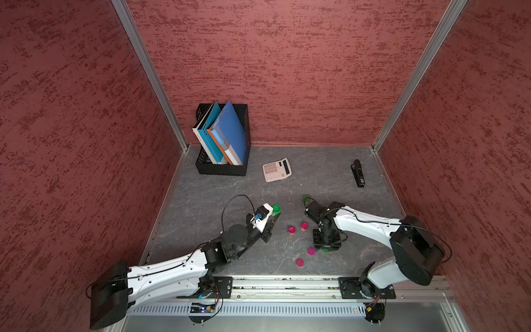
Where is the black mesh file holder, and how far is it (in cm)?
(204, 163), 114.6 cm
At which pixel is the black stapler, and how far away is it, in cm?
(356, 167), 109.7 cm
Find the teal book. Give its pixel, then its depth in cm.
(200, 127), 86.9 cm
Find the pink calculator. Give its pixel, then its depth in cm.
(280, 169), 108.7 cm
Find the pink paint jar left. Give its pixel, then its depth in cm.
(291, 230), 88.0 cm
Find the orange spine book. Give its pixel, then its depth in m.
(219, 145), 0.932 m
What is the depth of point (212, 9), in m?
0.730
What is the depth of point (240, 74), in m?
0.923
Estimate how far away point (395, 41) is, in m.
0.815
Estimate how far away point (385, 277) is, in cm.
57.9
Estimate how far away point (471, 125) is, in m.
0.676
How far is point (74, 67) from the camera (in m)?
0.570
